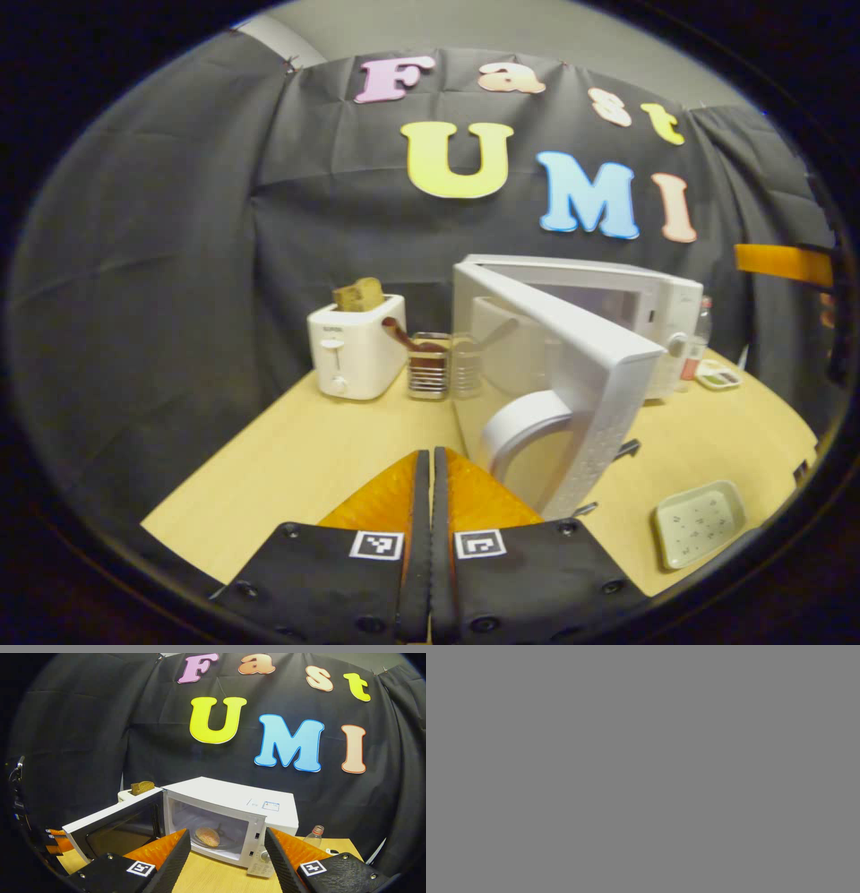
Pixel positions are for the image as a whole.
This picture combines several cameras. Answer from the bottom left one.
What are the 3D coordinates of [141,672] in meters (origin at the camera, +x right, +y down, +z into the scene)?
(-0.663, -0.971, 0.917)

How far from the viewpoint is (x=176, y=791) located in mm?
458

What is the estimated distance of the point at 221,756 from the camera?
0.837 metres

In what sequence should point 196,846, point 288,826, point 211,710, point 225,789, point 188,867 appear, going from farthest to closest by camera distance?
point 211,710 → point 225,789 → point 196,846 → point 188,867 → point 288,826

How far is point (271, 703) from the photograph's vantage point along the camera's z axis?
28.51 inches

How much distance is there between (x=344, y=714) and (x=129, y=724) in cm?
149.0

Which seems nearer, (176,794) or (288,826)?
(288,826)

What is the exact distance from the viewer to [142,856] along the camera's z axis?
90mm

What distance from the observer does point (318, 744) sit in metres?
0.637

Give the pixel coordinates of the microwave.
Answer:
(227, 817)

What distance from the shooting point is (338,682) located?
0.529m

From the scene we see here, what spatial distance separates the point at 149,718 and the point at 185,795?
86.5 cm

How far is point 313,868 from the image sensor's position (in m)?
0.056

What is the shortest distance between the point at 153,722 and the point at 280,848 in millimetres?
1102

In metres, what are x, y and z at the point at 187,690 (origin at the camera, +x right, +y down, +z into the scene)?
(-0.200, -0.653, 0.895)

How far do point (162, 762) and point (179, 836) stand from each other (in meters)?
0.872

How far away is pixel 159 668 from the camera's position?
991mm

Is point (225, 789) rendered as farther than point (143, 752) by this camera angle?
No
